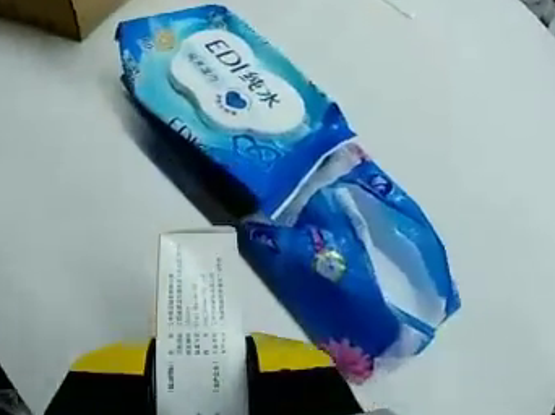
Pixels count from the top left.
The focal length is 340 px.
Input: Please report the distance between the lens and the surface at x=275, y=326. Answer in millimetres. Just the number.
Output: 214
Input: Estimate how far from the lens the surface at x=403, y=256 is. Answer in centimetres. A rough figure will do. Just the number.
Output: 19
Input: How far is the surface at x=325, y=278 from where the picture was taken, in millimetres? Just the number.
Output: 183
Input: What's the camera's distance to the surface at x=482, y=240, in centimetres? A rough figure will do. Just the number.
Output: 28
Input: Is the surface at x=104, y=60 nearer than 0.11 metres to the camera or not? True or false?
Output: false
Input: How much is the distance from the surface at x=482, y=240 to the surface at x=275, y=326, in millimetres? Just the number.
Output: 213
